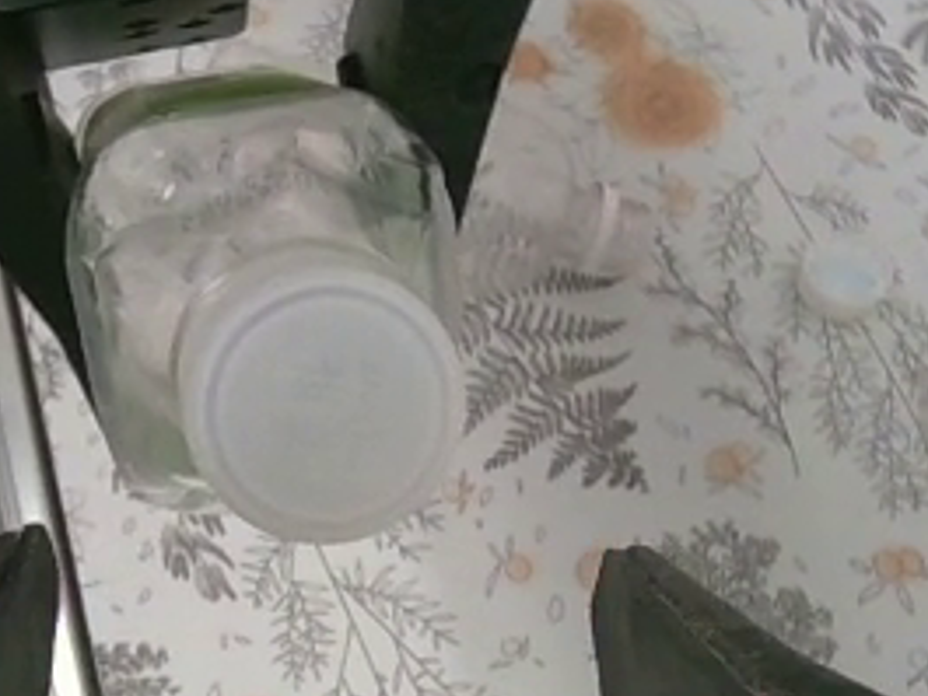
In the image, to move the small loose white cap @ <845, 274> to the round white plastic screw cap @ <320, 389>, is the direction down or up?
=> Down
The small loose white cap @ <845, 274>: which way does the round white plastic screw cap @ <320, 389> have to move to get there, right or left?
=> Right
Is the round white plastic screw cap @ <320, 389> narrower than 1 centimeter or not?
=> No
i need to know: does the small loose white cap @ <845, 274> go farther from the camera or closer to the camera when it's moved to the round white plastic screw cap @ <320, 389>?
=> Closer
